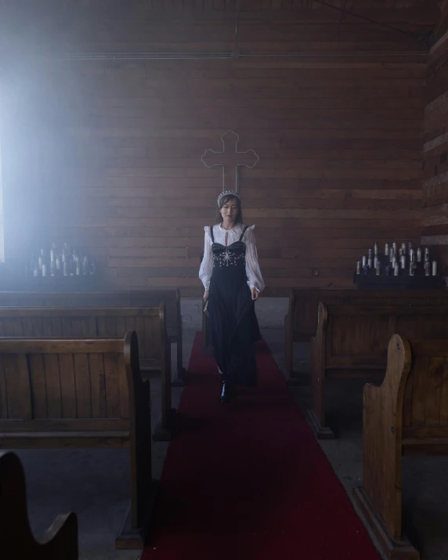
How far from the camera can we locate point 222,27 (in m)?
6.66

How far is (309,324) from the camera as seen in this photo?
14.3 feet

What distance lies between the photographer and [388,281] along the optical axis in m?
6.13

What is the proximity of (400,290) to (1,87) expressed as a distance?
6.27m

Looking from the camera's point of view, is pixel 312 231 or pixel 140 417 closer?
pixel 140 417

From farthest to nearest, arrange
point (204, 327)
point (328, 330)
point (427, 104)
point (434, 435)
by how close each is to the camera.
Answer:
point (427, 104), point (204, 327), point (328, 330), point (434, 435)

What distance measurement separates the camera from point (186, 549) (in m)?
1.88

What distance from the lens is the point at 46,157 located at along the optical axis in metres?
6.80

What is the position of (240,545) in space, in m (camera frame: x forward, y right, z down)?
(1.89, 0.07, 1.12)

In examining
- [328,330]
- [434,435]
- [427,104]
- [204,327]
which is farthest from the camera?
[427,104]

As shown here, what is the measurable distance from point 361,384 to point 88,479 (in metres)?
2.62

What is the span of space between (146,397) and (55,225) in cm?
538

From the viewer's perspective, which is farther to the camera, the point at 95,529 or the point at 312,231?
the point at 312,231

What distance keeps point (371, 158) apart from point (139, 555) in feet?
20.9

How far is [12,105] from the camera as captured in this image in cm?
674

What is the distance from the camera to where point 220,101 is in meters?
6.77

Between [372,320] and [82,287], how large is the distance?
14.9 ft

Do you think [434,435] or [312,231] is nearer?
[434,435]

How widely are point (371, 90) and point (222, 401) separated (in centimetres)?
545

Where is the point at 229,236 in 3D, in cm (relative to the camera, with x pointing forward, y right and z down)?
(358, 5, -34)

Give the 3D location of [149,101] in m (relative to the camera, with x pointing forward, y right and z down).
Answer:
(6.75, -1.11, -2.68)

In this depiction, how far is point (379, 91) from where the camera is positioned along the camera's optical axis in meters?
6.77

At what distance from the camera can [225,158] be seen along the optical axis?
6.82 metres
